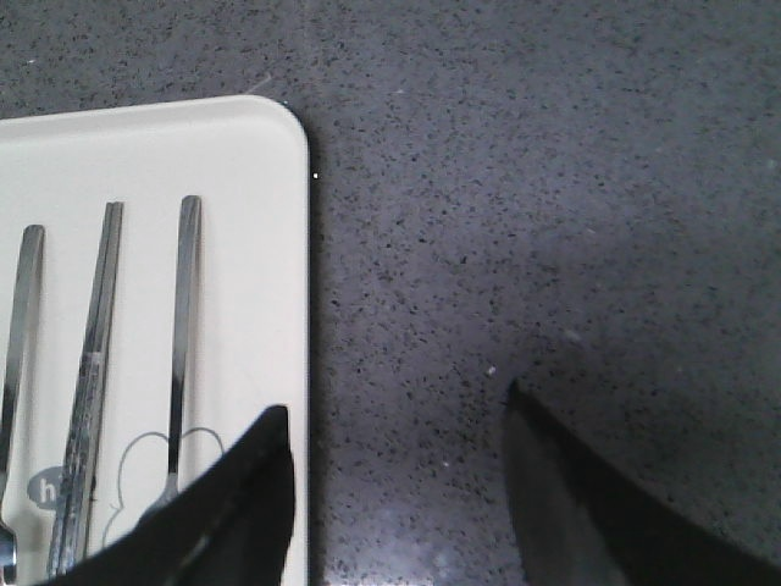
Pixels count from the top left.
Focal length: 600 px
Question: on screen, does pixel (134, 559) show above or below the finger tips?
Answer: Below.

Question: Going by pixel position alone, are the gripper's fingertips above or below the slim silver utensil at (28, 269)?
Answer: Below.

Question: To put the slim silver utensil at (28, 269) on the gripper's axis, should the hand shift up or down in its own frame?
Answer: Down.

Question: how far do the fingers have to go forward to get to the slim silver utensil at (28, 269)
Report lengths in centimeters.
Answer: Approx. 17.6 cm.

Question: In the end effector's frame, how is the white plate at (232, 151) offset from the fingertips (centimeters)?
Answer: Left: 8.1 cm; up: 2.5 cm; forward: 20.4 cm.

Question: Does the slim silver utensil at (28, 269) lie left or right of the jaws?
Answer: Left.

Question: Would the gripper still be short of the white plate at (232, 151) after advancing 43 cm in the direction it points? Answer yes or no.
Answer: No.

